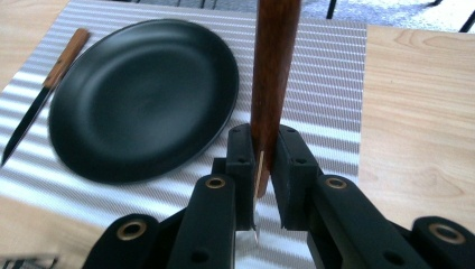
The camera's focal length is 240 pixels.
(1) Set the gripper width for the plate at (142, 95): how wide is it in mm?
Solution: 213 millimetres
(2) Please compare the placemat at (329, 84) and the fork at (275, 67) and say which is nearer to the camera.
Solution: The fork
